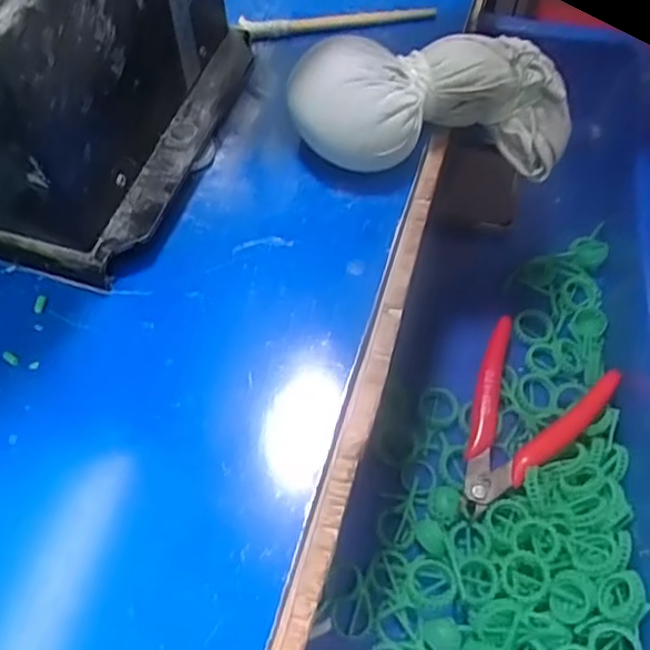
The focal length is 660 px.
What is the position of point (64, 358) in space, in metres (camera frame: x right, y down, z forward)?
(-0.101, 0.013, 0.257)

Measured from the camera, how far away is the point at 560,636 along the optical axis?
31.9cm

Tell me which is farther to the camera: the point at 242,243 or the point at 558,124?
the point at 558,124

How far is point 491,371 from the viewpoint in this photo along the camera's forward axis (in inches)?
15.24

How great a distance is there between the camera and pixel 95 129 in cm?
24.6

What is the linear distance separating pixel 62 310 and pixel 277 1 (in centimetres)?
22.7

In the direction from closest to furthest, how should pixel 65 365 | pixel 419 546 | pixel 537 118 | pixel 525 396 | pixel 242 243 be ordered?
pixel 65 365 < pixel 242 243 < pixel 537 118 < pixel 419 546 < pixel 525 396

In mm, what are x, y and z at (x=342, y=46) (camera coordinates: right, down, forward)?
(8, -123, 292)

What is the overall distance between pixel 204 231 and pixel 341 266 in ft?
0.203

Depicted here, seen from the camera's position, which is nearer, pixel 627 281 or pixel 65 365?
pixel 65 365

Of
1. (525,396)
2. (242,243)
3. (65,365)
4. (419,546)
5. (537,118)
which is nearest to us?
(65,365)

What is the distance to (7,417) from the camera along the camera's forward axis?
0.246 m

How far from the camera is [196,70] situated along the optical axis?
311mm

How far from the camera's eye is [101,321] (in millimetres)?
266

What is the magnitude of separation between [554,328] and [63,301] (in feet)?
0.972

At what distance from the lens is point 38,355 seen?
25.8cm

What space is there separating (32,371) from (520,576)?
0.829 feet

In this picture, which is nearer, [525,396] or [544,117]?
[544,117]

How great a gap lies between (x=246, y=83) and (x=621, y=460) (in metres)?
0.282

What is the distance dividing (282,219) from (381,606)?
0.197m

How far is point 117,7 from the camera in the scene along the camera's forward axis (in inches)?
9.03

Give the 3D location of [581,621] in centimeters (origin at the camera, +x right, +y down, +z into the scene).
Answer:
(12.5, 14.4, 32.3)

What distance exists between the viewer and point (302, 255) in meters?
0.282
